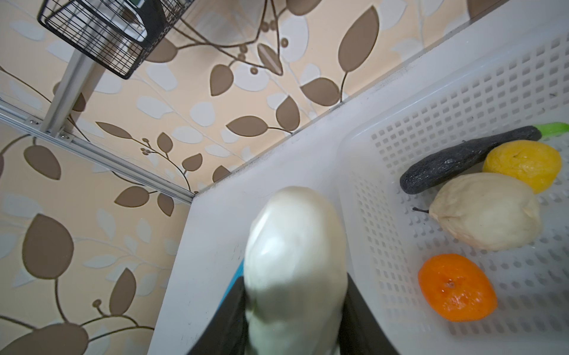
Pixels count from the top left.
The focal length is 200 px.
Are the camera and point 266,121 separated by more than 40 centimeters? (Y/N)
Y
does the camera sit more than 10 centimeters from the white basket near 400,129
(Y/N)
Y
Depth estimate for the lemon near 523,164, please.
Estimated at 19.4 centimeters.
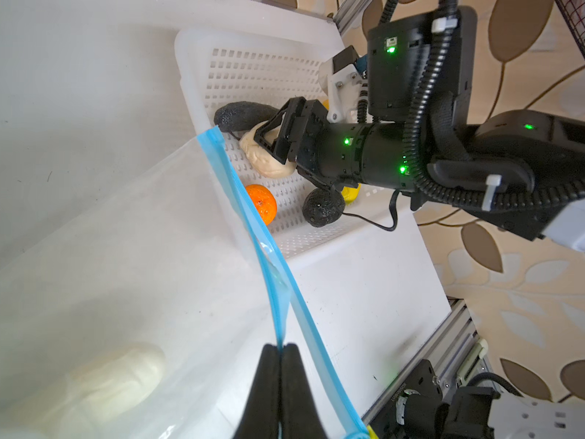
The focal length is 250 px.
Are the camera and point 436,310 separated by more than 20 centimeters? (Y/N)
Y
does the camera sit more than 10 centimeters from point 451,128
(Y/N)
Y
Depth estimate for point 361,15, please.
Estimated at 62.9 centimeters.
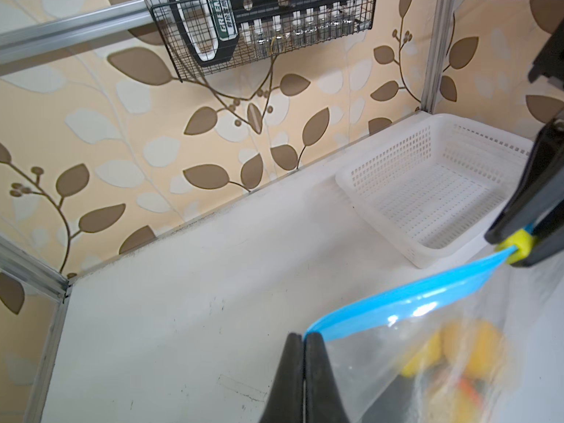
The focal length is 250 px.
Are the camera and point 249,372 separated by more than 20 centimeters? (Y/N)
Y
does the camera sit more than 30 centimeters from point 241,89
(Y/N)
Y
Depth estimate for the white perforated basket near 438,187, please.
Estimated at 54.5 centimeters.
